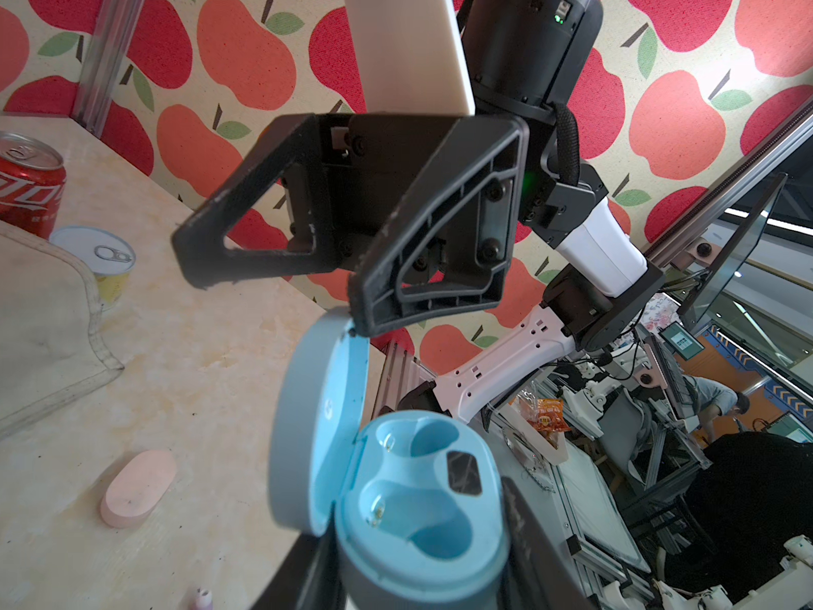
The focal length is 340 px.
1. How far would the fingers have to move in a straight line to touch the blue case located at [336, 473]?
30 millimeters.
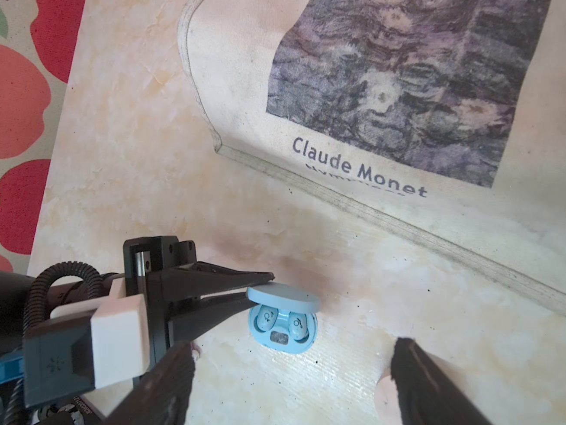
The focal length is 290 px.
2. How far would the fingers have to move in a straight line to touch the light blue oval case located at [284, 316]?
132 millimeters.
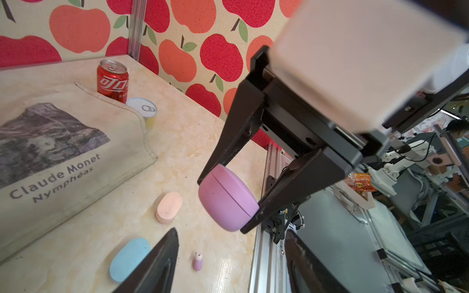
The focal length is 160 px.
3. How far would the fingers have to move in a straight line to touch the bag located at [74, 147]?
317 millimeters.
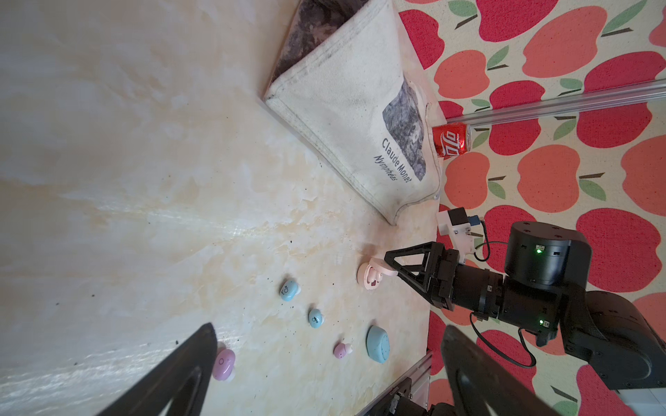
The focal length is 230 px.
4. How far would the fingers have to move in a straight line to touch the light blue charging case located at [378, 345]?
354 millimeters.
